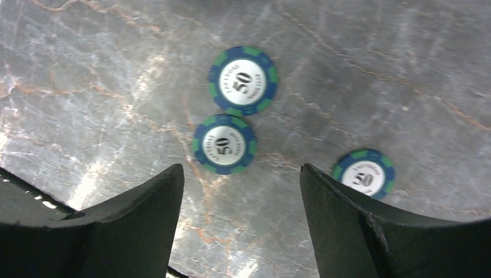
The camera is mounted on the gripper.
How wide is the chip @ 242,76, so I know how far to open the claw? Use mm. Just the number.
40
